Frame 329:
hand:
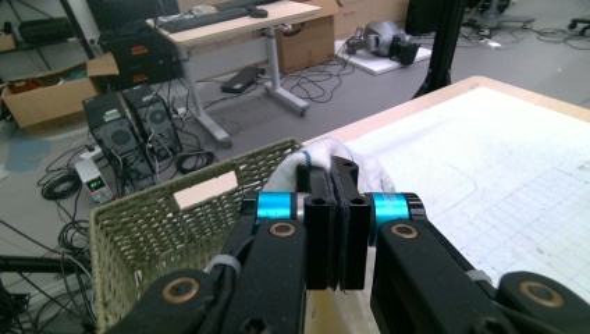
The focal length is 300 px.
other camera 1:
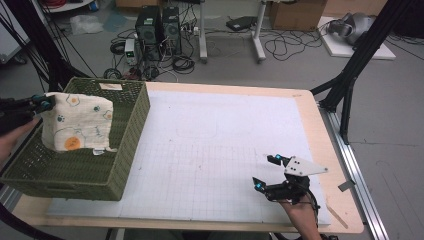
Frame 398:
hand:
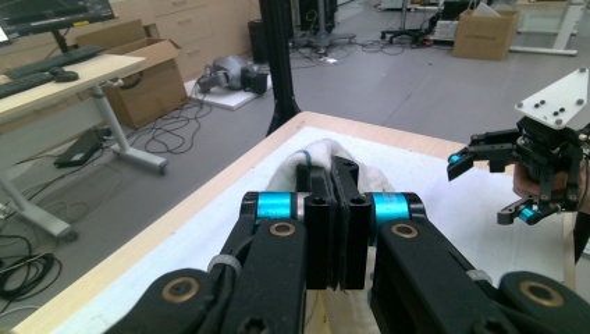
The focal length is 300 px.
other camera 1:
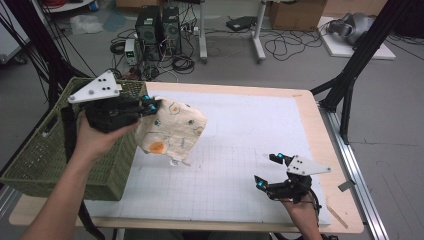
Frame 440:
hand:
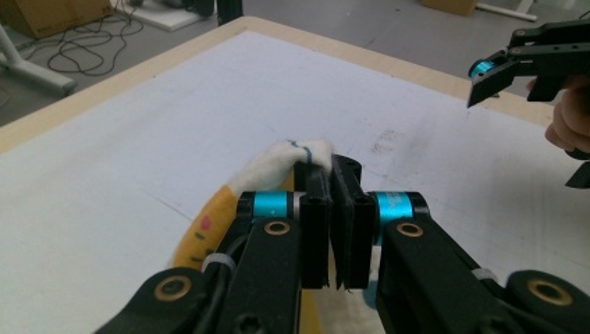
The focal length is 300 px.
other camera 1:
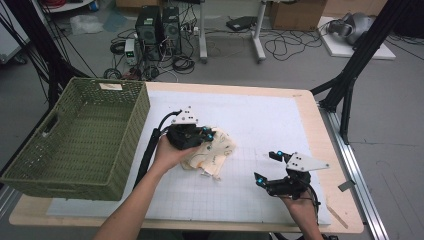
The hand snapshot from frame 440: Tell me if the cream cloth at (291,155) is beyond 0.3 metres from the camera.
no
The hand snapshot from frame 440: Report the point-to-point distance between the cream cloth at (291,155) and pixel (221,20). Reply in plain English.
About 1.34 metres apart.
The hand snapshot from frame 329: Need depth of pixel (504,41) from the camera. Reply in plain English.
It's roughly 2.77 metres from the lens.
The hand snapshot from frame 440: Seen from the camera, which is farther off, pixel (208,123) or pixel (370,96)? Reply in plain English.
I'd go with pixel (370,96).
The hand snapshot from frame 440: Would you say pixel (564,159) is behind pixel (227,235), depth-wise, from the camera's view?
yes
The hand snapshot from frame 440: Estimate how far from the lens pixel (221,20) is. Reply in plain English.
Roughly 1.26 metres.
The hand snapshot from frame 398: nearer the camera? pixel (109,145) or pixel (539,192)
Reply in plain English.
That's pixel (539,192).
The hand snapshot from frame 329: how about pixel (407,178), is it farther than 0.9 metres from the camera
no
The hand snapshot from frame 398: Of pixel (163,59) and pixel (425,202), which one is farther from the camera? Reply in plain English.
Pixel (163,59) lies farther out.
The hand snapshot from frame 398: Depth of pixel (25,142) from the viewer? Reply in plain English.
Roughly 1.48 metres from the viewpoint.
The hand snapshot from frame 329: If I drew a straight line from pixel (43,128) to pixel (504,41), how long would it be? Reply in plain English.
roughly 3.84 metres
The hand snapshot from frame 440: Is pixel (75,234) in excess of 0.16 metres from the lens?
yes
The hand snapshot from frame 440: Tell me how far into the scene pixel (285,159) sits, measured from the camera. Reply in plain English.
It's roughly 0.11 metres from the lens.
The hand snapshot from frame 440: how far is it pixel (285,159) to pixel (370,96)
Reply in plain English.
~0.30 metres
